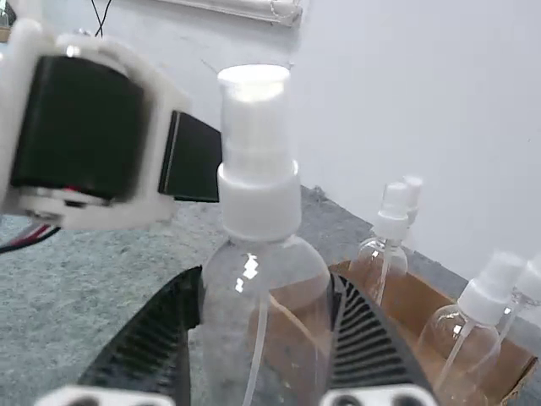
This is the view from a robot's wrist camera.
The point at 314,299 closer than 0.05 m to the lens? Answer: nope
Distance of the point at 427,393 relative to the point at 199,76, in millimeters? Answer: That's roughly 1057 mm.
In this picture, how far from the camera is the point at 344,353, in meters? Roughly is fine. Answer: It's about 0.09 m away.
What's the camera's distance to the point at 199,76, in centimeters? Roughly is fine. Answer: Around 103 cm.
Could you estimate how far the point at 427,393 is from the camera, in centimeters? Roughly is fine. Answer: The depth is 8 cm.
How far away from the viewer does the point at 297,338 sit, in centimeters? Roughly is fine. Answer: I'd say 11 cm.
